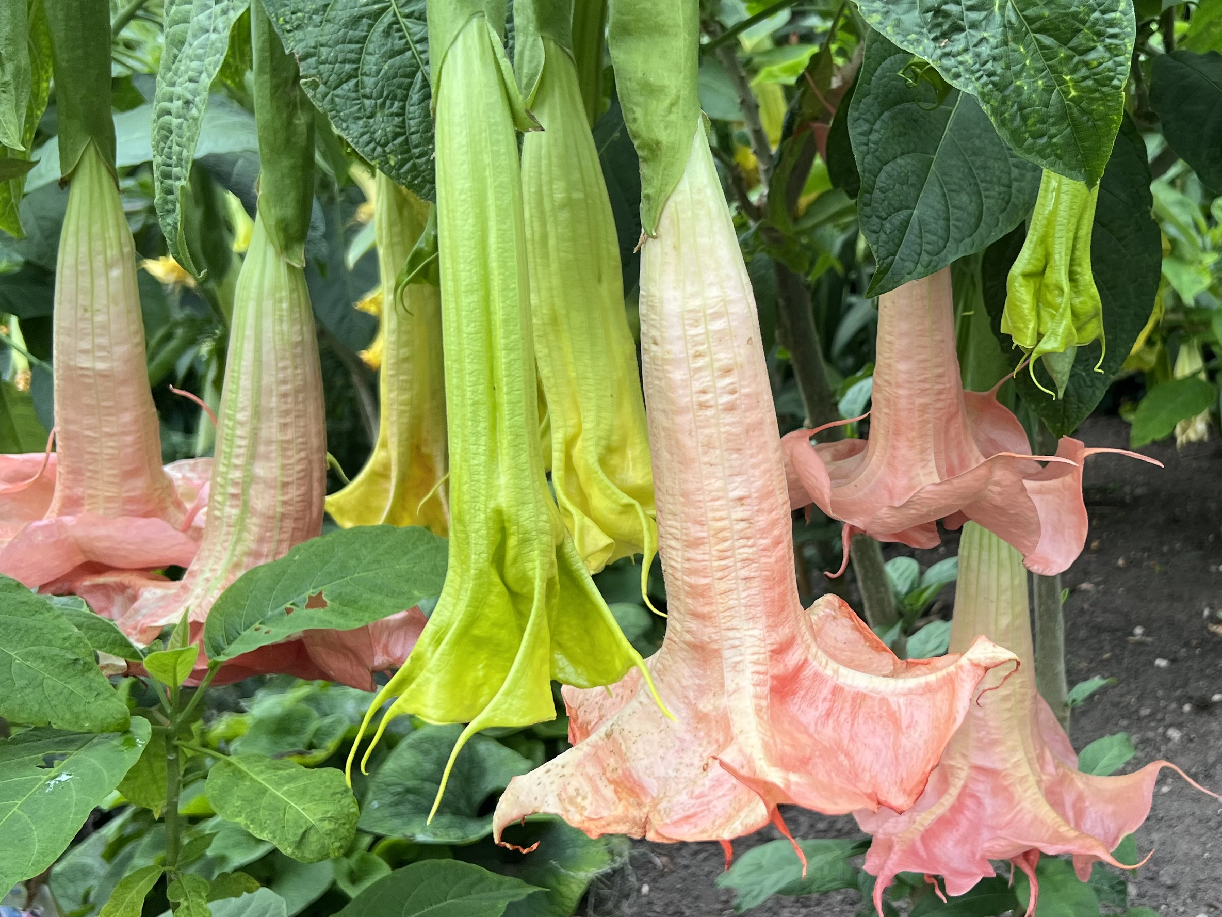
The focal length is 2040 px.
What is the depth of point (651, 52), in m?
0.626
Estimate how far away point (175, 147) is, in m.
0.688
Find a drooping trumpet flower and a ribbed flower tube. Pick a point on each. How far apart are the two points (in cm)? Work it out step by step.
Drooping trumpet flower: at (486, 347), depth ≈ 59.0 cm
Ribbed flower tube: at (735, 602), depth ≈ 64.7 cm
Gap in the image plane ≈ 11.1 cm
Depth gap = 64.7 − 59.0 = 5.7 cm
Straight-line distance = √(gap in the image plane² + depth gap²) = √(11.1² + 5.7²) = 12.5 cm
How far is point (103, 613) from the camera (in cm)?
82.5
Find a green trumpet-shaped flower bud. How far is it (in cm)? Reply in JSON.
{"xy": [574, 257], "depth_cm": 68.2}
